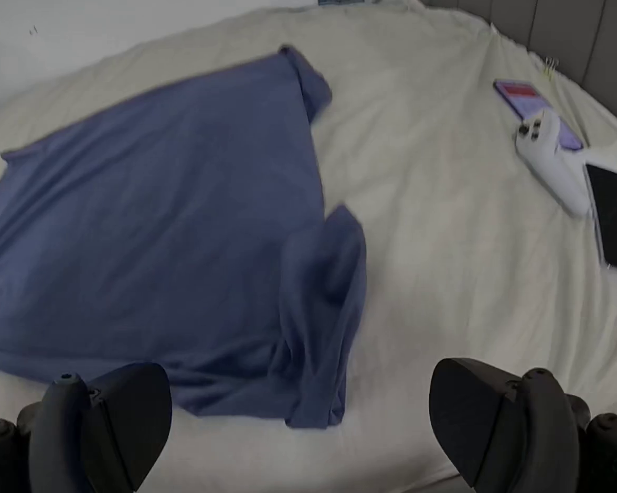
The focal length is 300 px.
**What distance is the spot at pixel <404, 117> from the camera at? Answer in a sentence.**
The range from the camera to the spot at pixel <404, 117> is 0.309 meters.

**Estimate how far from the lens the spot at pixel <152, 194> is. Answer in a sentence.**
The spot at pixel <152, 194> sits 0.268 meters from the camera.

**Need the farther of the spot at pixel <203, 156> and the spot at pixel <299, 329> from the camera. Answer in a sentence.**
Checking the spot at pixel <203, 156> against the spot at pixel <299, 329>, the farther from the camera turns out to be the spot at pixel <203, 156>.

